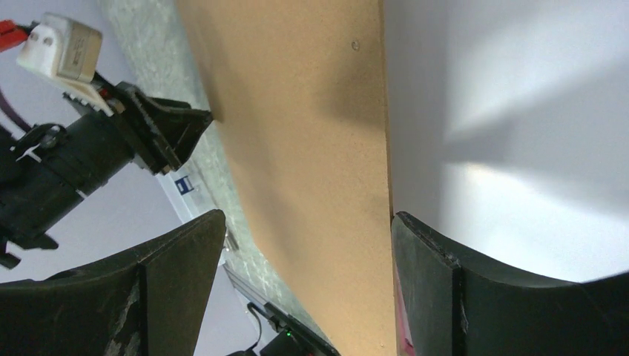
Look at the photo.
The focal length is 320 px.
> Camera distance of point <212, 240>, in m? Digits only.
0.13
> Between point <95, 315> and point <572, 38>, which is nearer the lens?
point <95, 315>
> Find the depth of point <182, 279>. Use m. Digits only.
0.10
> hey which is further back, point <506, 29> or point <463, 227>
point <463, 227>
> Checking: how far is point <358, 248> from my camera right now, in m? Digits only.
0.20
